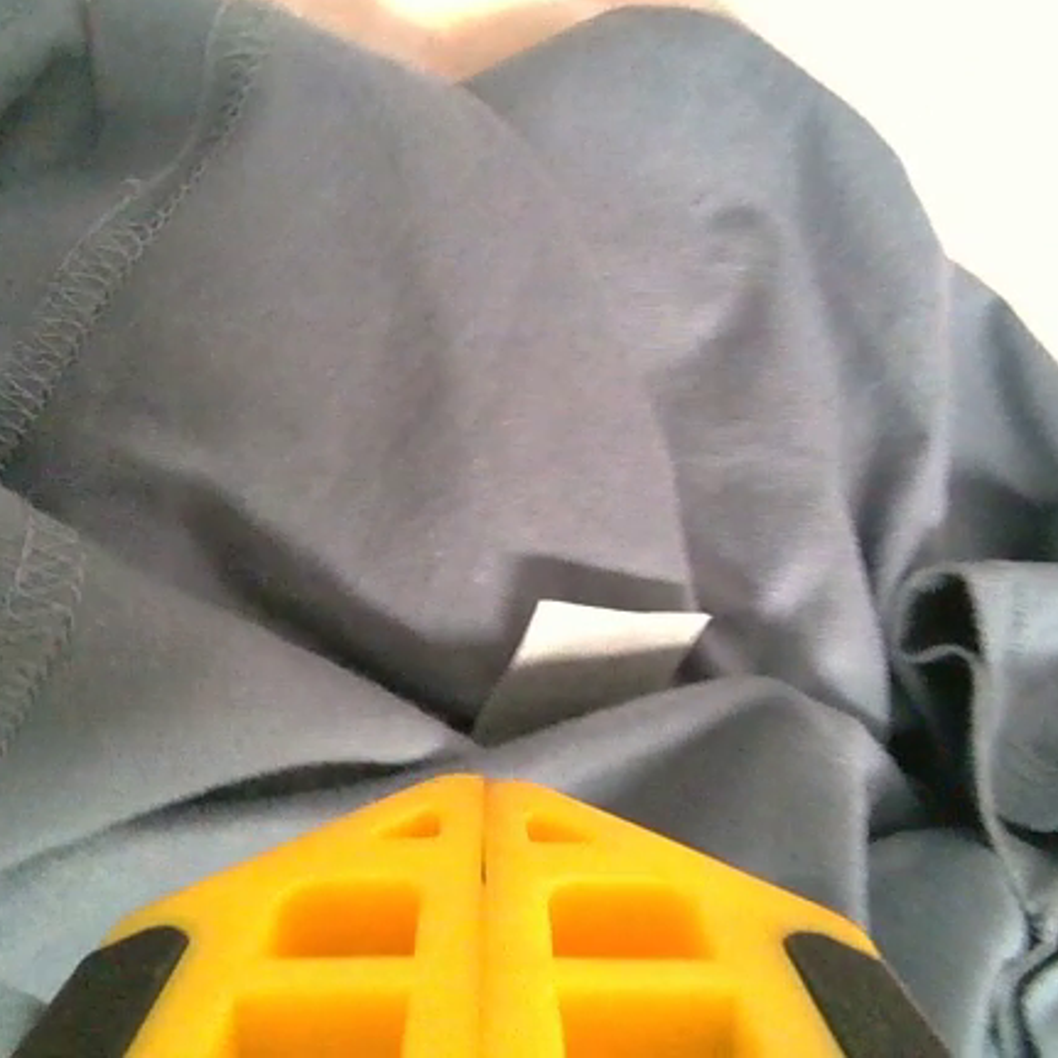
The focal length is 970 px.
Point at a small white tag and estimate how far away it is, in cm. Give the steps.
Position in the image: (610, 639)
Edges: (500, 679), (696, 614)
Size in pixels = √((696 − 500)² + (679 − 614)²) = 206 px
Real size ≈ 3.3 cm
Distance from the camera = focal length × real size / size in pixels = 970 × 3.3 / 206 = 15.5 cm
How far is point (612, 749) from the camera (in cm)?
14.2
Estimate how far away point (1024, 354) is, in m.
0.253
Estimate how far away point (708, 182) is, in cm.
19.6
